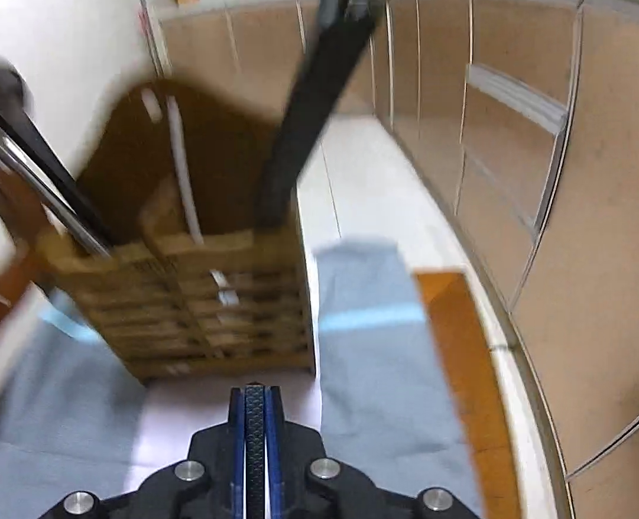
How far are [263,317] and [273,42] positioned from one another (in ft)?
6.487

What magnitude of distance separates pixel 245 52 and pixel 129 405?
200.9 centimetres

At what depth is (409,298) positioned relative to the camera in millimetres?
282

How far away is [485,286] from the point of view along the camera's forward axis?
2.937 feet

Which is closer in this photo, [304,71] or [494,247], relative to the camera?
[304,71]

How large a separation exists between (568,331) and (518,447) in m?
0.242

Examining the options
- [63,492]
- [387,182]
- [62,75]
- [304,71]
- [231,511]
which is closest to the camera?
[231,511]

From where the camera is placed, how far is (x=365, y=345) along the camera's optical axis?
0.255 metres

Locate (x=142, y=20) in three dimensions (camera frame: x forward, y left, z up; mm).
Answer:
(1305, 756, 1177)

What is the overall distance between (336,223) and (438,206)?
37.8 cm

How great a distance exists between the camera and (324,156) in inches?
62.37

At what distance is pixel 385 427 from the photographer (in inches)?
8.12

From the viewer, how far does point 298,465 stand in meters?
0.076

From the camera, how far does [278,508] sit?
6.3 centimetres

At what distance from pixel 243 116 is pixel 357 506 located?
0.610 feet

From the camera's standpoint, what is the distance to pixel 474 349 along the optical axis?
25.9cm

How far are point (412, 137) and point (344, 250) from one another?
4.058 ft

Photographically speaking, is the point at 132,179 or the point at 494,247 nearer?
the point at 132,179

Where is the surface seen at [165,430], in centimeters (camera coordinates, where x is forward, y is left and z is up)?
(21.4, 10.4, -11.7)

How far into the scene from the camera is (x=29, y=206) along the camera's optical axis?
261 mm

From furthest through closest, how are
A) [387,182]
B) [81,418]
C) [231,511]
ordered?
[387,182]
[81,418]
[231,511]

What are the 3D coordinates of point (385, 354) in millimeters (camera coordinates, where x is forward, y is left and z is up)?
(247, -47, -65)

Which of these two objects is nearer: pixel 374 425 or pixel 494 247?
pixel 374 425
